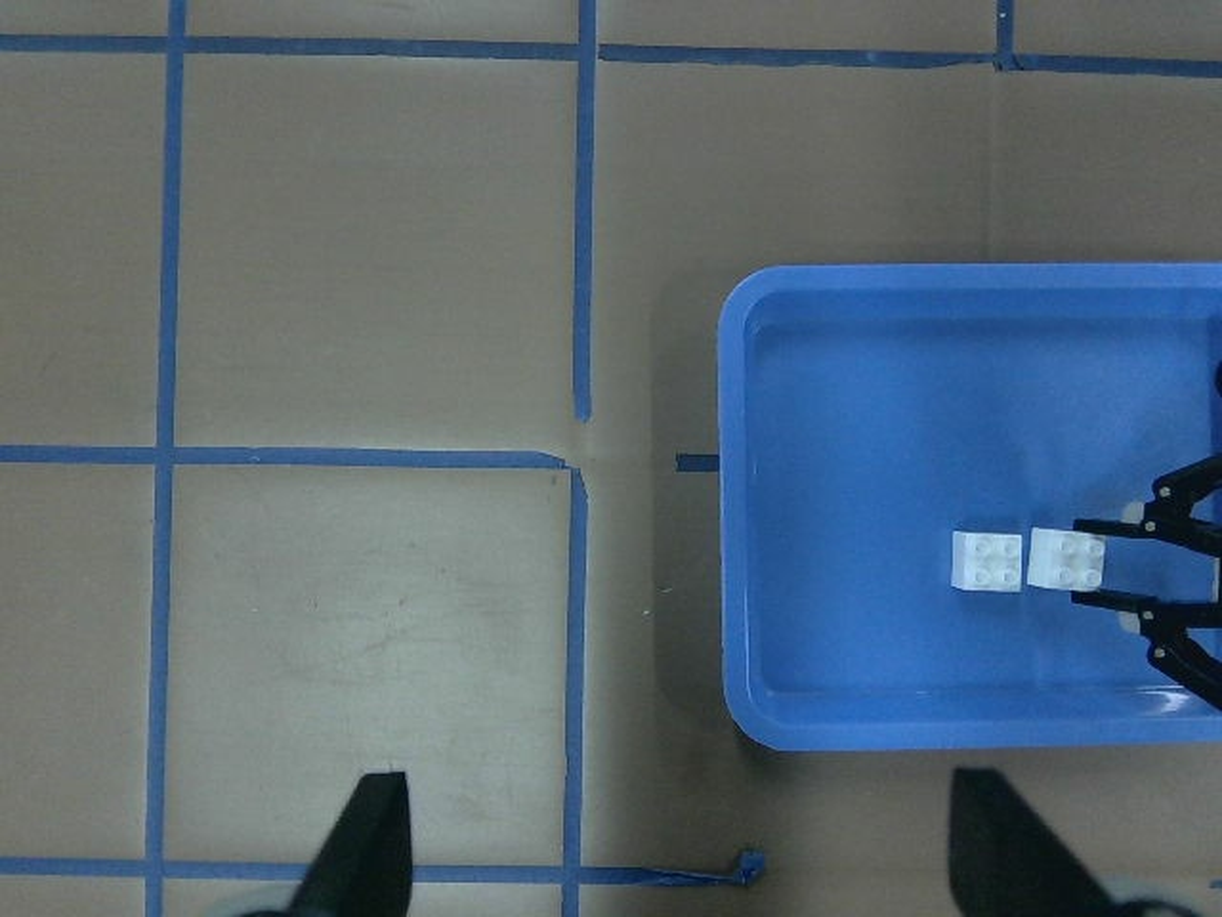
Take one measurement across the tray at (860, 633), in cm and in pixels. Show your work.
Real size ≈ 26.6 cm
Edge pixels: (969, 267), (973, 748)
Apparent size = √((973 - 969)² + (748 - 267)²) = 481 px
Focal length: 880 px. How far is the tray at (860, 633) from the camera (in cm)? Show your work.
Distance from the camera = focal length × real size / apparent size = 880 × 26.6 / 481 = 48.7 cm
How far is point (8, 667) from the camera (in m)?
0.519
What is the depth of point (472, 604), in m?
0.522
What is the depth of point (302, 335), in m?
0.525
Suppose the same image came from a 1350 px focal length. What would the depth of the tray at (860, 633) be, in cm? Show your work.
Distance from the camera = focal length × real size / apparent size = 1350 × 26.6 / 481 = 74.7 cm
